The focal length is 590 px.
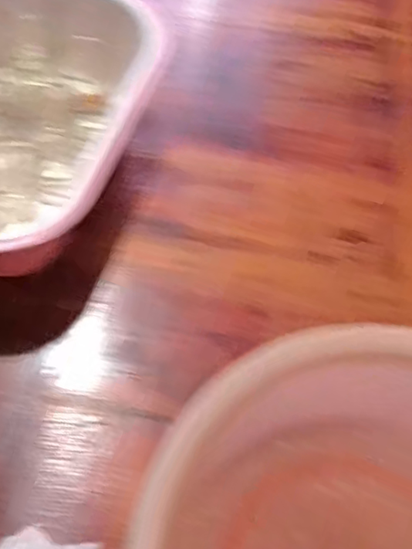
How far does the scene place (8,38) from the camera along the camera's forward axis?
511 millimetres

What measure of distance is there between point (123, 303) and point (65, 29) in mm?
248

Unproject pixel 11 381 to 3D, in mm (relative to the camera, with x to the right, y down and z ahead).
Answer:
(-157, 85, 451)

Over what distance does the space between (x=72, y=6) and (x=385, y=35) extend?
386 mm

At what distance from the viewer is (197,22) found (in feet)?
2.163

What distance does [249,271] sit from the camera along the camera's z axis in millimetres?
543

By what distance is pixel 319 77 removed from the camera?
2.166ft

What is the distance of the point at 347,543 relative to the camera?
0.448 meters

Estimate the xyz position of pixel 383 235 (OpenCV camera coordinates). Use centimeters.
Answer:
(15.9, -3.7, 57.1)

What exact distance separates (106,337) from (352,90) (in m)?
0.385

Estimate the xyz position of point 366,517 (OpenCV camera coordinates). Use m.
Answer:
(0.112, 0.175, 0.454)

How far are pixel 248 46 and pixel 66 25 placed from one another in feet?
0.788

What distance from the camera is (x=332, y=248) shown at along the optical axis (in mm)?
561

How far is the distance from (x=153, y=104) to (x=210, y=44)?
0.337 ft

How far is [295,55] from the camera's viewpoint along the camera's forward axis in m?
0.668

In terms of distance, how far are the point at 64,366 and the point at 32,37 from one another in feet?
0.960

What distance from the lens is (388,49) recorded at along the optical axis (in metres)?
0.685

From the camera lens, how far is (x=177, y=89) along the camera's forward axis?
63.3 centimetres
